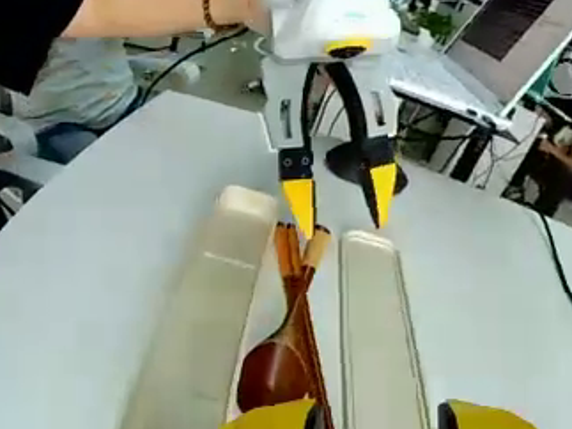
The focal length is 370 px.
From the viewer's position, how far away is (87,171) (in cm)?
32.4

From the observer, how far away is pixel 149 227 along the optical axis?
11.29 inches

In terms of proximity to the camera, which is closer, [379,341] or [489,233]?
[379,341]

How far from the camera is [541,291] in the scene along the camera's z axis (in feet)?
1.12

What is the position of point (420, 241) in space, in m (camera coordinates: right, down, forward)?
(0.136, 0.028, 0.362)

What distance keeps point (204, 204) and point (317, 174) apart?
14.7 cm

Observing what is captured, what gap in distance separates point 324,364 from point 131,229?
178 mm

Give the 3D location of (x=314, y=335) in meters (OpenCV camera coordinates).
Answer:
(0.017, 0.080, 0.238)

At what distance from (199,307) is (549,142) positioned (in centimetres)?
214.2

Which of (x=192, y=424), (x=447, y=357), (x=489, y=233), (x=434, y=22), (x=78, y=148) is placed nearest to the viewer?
(x=192, y=424)

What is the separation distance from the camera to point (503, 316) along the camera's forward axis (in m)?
0.29

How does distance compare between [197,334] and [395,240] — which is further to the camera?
[395,240]

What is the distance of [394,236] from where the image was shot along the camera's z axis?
35.8 cm

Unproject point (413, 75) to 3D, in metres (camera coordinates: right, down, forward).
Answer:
(0.162, -0.190, 0.457)

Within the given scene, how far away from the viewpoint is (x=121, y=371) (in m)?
0.19

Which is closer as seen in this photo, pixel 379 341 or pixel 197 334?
pixel 197 334

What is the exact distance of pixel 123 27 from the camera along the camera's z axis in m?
0.31

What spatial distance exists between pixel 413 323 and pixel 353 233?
0.349 ft

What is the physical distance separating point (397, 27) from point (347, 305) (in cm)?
19.4

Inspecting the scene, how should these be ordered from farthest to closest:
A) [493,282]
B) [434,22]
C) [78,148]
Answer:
1. [434,22]
2. [78,148]
3. [493,282]

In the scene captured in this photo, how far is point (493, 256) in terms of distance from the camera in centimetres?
37.4

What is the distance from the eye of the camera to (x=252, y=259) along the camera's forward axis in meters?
0.29

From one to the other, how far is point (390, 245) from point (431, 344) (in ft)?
0.37
